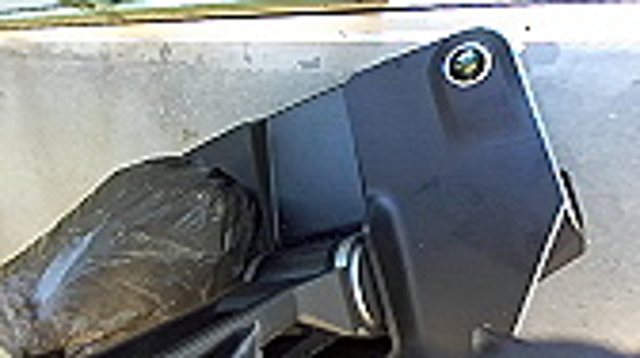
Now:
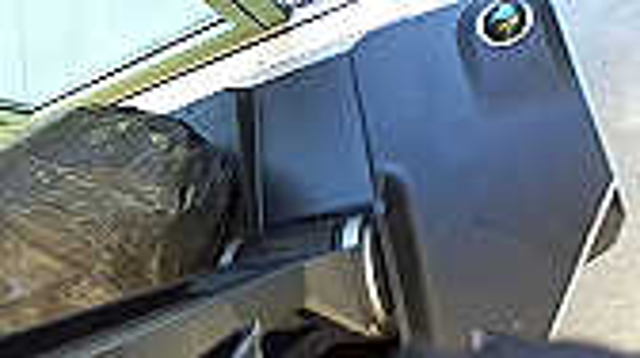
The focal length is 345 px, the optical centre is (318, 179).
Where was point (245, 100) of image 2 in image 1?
[260, 133]
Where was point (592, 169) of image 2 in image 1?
[545, 192]
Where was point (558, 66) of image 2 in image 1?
[514, 104]
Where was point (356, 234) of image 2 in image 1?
[346, 256]
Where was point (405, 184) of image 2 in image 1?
[390, 208]
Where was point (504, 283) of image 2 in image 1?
[474, 290]
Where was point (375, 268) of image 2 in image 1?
[363, 283]
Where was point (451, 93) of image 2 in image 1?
[427, 128]
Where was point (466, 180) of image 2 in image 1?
[441, 204]
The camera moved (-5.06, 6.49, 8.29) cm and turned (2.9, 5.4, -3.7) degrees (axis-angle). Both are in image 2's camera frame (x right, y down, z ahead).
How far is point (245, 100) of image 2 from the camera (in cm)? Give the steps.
Match in image 1: (260, 133)
Lens distortion: small
Without the rotation = (260, 133) rotated by (-2.9, -5.4, 3.7) degrees = (229, 145)
Parallax in y = 145 − 100 = 45 px
Pixels from centre = 145 − 179 = -34 px
Depth = (focal length × move down − pixels from centre × move ahead) / parallax = (345 × 6.49 − (-34) × 8.29) / 45 = (2239.05 − (-281.86)) / 45 = 2520.91 / 45 = 56.0 cm
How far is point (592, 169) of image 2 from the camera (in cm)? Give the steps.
Match in image 1: (545, 192)
Lens distortion: small
Without the rotation = (545, 192) rotated by (-2.9, -5.4, 3.7) degrees = (500, 221)
Parallax in x = 500 − 592 = -92 px
Pixels from centre = 500 − 318 = 182 px
Depth = (focal length × move right − pixels from centre × move ahead) / parallax = (345 × (-5.06) − 182 × 8.29) / (-92) = (-1745.7 − 1508.78) / (-92) = -3254.48 / (-92) = 35.4 cm
